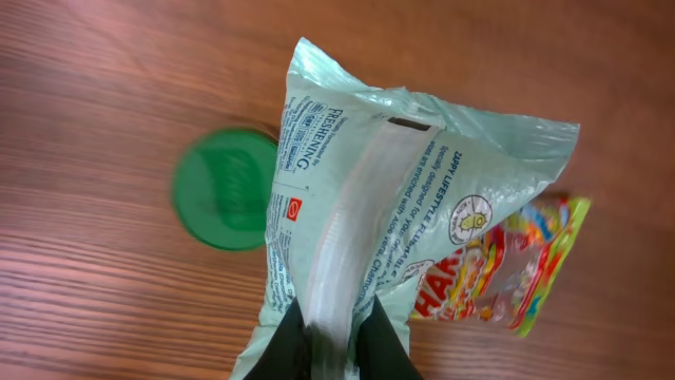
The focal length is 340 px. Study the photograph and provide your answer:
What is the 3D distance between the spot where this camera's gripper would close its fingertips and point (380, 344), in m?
0.034

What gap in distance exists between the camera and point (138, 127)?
241 millimetres

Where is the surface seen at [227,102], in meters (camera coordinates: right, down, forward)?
(-0.080, -0.064, 0.248)

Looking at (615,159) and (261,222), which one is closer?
(261,222)

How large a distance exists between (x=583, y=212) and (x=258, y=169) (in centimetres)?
29.6

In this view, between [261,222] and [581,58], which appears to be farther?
[581,58]

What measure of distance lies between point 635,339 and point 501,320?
20.4 cm

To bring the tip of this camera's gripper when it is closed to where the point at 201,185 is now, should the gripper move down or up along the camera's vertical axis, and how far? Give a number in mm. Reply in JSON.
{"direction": "up", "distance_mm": 37}

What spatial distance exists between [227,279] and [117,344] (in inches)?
4.09

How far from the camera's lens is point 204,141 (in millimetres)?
170

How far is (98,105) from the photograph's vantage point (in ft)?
0.765

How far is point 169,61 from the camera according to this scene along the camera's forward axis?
0.235m

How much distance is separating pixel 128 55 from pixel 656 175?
472 mm

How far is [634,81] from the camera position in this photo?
0.303m

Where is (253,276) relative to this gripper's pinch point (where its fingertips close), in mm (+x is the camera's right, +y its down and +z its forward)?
(-69, 37, 187)

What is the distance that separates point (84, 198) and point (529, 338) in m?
0.425

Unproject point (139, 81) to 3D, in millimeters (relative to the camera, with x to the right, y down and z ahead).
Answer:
(-137, -75, 235)

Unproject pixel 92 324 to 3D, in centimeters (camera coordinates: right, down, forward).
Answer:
(-19.5, 10.6, 26.8)

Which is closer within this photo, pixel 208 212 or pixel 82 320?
pixel 208 212

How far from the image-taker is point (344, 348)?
0.066 meters

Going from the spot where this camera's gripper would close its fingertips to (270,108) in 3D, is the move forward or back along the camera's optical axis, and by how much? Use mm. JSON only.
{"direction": "forward", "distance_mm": 159}

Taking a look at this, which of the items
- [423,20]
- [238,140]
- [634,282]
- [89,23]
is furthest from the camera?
[634,282]

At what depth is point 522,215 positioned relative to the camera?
0.278 meters

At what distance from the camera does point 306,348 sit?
0.217 feet

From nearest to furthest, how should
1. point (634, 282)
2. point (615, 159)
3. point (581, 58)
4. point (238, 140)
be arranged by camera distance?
point (238, 140) → point (581, 58) → point (615, 159) → point (634, 282)

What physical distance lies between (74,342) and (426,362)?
0.308 m

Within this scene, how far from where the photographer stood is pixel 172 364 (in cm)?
28.9
